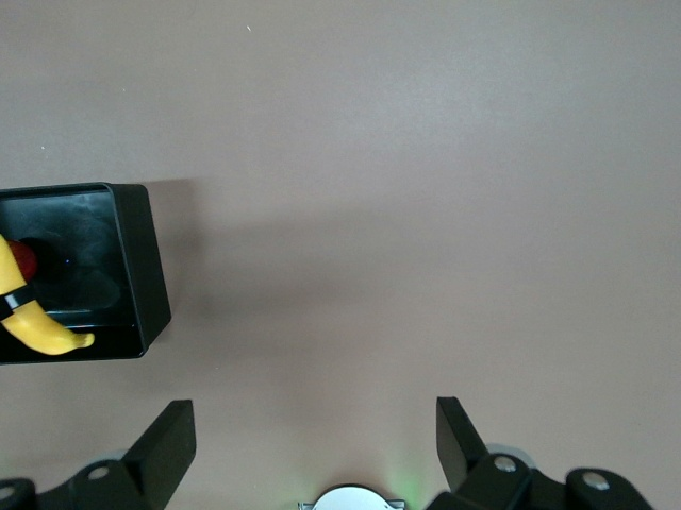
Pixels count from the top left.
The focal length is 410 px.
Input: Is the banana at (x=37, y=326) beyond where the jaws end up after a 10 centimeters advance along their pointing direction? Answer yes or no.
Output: Yes.
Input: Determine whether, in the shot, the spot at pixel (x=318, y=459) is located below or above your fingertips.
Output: Below.
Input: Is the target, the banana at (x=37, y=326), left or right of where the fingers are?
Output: left
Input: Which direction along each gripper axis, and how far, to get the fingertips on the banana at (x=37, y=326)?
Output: Left 32.6 centimeters, down 5.2 centimeters, forward 28.9 centimeters.
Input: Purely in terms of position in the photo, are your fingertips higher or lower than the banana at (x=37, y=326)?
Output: Lower.
